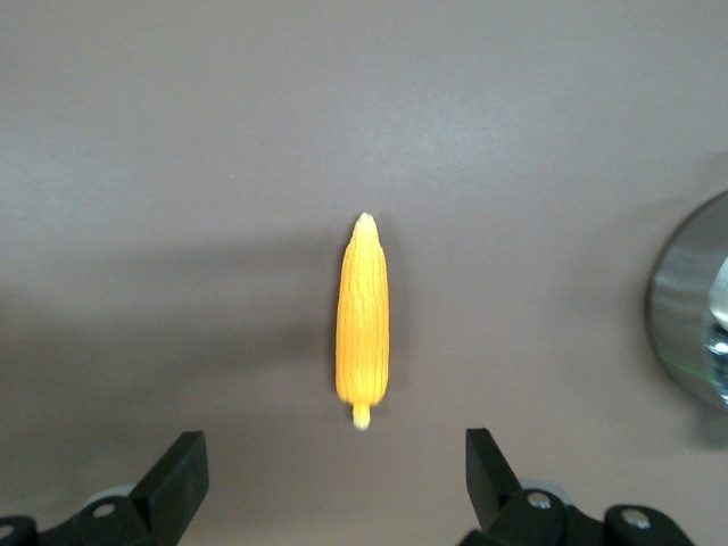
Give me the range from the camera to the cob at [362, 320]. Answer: ~39.2cm
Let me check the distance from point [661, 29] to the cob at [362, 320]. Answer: ~36.4cm
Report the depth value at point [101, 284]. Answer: ~42.7cm
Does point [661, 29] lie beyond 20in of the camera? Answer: no
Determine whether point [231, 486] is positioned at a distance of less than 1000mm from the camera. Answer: yes
